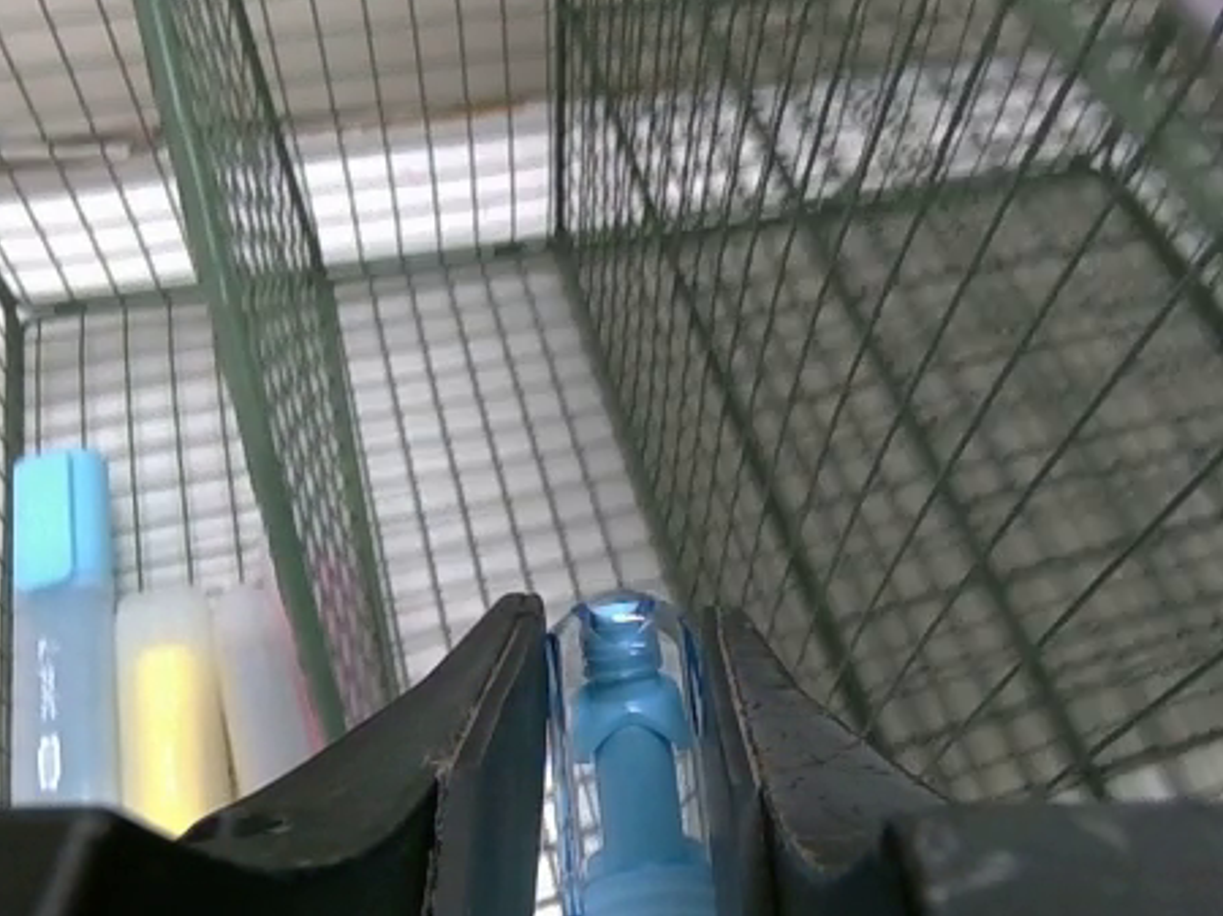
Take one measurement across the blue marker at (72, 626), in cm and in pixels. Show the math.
Actual size ≈ 2.4 cm
Endpoints: (12, 626), (112, 626)
Size in pixels = 112 - 12 = 100 px
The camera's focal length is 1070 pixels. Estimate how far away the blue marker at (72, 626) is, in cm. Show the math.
Distance = focal length × actual size / size in pixels = 1070 × 2.4 / 100 = 25.7 cm
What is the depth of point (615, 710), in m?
0.152
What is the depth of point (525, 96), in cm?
41.6
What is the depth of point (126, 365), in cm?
32.6
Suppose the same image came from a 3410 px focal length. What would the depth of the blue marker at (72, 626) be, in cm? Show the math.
Distance = focal length × actual size / size in pixels = 3410 × 2.4 / 100 = 81.8 cm
